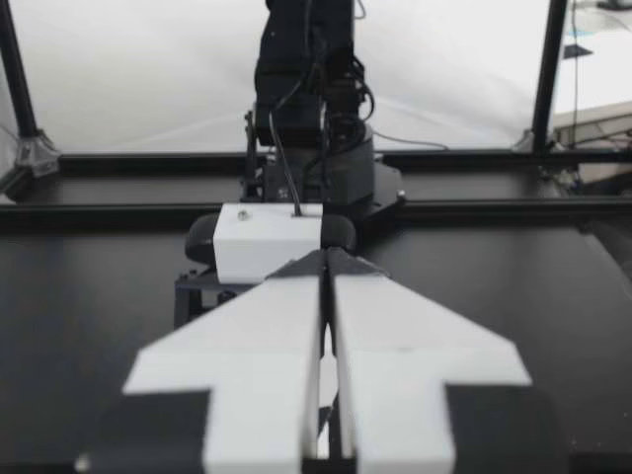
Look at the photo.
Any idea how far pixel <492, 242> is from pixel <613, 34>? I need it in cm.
About 103.7 cm.

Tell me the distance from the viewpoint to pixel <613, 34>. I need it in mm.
About 1495 mm.

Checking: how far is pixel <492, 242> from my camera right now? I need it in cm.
About 71.6 cm.

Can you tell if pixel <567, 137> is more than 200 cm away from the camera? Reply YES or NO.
NO.

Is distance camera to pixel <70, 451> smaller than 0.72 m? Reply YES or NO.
YES.

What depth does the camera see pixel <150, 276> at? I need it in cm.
About 66.7 cm.

